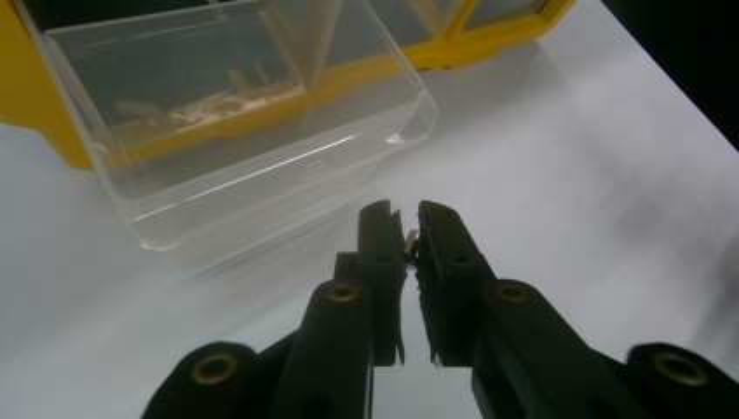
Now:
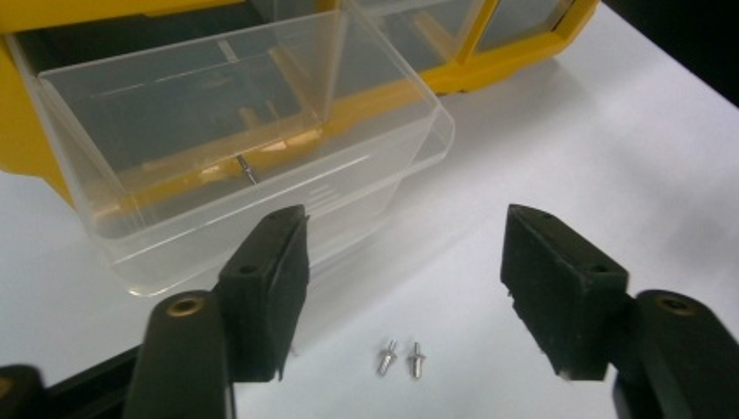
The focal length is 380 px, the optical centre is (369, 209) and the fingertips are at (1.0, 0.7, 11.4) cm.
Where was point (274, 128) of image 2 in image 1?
[263, 92]
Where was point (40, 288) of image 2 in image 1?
[41, 234]
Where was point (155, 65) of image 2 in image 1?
[152, 26]
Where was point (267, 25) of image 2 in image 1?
out of view
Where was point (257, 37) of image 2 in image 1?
[250, 2]
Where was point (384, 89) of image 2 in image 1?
[371, 61]
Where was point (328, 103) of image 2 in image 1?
[318, 72]
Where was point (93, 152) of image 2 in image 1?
[90, 109]
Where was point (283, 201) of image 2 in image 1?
[282, 172]
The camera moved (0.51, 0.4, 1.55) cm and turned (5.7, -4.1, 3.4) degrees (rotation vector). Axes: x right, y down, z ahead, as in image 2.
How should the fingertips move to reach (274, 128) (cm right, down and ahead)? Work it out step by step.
Match in image 1: (263, 92)
Lens distortion: small
With the camera's turn undone = (263, 92) rotated by (-5.7, 4.1, -3.4) degrees = (289, 139)
Disparity in x = 289 − 274 = 15 px
Pixels from centre = 289 − 369 = -80 px
Depth = (focal length × move right − pixels from centre × move ahead) / disparity = (380 × 0.51 − (-80) × 1.55) / 15 = (193.8 − (-124)) / 15 = 317.8 / 15 = 21.2 cm
Right of the camera = (x − centre x) × depth / focal length = (274 − 369) × 21.2 / 380 = -5.3 cm
Down from the camera = (y − centre y) × depth / focal length = (128 − 209) × 21.2 / 380 = -4.5 cm
From the fingertips = (right, down, depth) − fingertips = (-5.3, -4.5, 21.2) − (1.0, 0.7, 11.4) = (-6.3, -5.2, 9.8) cm
If I closed now, would that point be between the fingertips? no
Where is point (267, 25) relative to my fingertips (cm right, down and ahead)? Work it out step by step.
Match in image 1: out of view, so can't triangulate
Depth ≈ 15.4 cm
Right of the camera = (x − centre x) × depth / focal length = (267 − 369) × 15.4 / 380 = -4.1 cm
Down from the camera = (y − centre y) × depth / focal length = (25 − 209) × 15.4 / 380 = -7.5 cm
From the fingertips = (right, down, depth) − fingertips = (-4.1, -7.5, 15.4) − (1.0, 0.7, 11.4) = (-5.1, -8.2, 4.0) cm
If I closed now, would that point be between the fingertips? no
